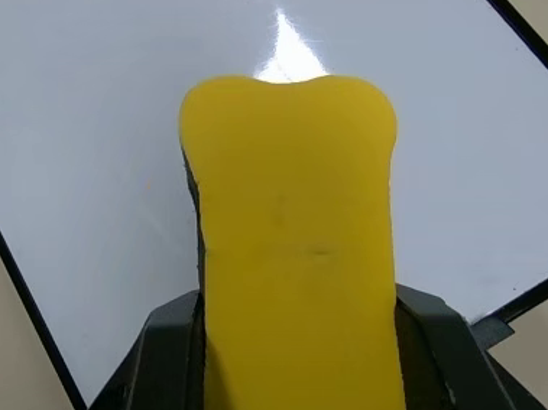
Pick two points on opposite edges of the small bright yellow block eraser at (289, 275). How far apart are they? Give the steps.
Real size ≈ 3.0 cm
Edges: (202, 279), (393, 272)
Size in the image = √((393 − 202)² + (279 − 272)²) = 191 px
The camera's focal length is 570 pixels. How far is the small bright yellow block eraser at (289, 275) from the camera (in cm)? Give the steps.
Depth = focal length × real size ÷ size in the image = 570 × 3.0 ÷ 191 = 9.0 cm
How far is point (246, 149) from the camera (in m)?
0.094
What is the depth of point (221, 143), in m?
0.095
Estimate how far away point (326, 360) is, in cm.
8.4
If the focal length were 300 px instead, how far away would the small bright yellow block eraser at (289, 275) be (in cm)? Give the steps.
Depth = focal length × real size ÷ size in the image = 300 × 3.0 ÷ 191 = 4.7 cm
